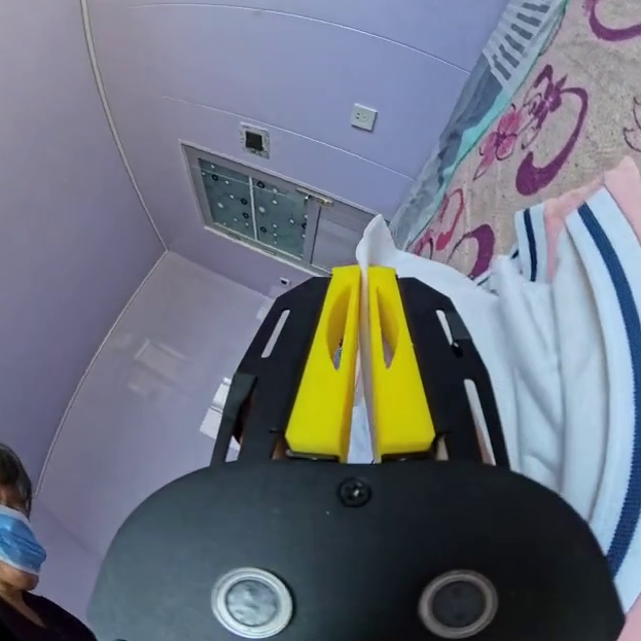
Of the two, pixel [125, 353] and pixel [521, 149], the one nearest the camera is pixel [521, 149].
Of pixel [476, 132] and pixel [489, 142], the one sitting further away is pixel [476, 132].
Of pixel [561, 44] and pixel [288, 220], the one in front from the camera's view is pixel [561, 44].
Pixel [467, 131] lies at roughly 55.4 centimeters from the camera.
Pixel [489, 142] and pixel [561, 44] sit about 22.1 centimeters from each other.
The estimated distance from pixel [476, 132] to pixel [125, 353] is 372.9 centimeters.
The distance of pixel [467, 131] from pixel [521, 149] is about 39.2 centimeters.
